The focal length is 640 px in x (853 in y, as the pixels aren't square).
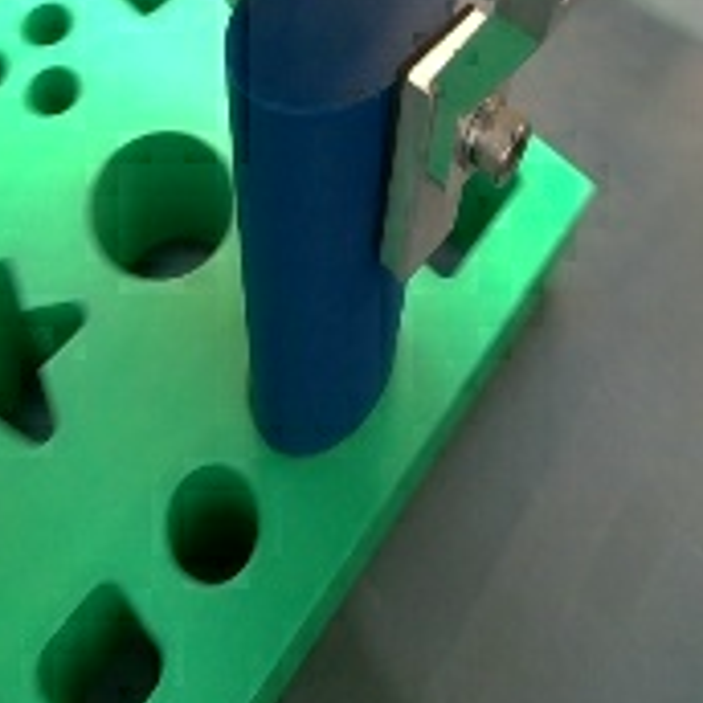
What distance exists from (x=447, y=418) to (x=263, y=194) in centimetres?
10.9

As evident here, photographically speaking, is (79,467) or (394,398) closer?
(79,467)

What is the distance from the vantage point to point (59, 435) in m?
0.184

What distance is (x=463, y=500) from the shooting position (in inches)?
9.61

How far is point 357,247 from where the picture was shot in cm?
13.2

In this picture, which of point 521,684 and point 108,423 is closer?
point 108,423

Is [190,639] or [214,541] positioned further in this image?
[214,541]

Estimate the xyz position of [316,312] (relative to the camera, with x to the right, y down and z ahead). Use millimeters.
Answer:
(-8, -7, 143)

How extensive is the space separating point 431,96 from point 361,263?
1.48 inches

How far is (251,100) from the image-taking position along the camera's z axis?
0.108 metres

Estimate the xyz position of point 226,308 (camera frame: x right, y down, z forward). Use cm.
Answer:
(-4.1, -1.1, 20.7)

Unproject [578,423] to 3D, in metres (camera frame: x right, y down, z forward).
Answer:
(0.089, 0.021, 0.262)

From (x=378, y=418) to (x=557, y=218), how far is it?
0.307 feet

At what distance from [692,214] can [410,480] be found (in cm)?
19.3

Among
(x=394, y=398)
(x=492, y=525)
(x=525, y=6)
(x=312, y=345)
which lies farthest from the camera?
(x=492, y=525)

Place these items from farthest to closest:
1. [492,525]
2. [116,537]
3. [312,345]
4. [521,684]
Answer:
[492,525], [521,684], [116,537], [312,345]

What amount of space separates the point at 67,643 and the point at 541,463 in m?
0.173

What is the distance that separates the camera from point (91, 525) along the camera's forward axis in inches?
6.90

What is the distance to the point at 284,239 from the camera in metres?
0.128

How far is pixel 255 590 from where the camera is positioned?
0.174 metres

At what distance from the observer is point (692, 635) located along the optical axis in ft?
0.770

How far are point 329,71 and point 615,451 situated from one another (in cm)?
19.4

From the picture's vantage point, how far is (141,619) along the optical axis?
6.64 inches
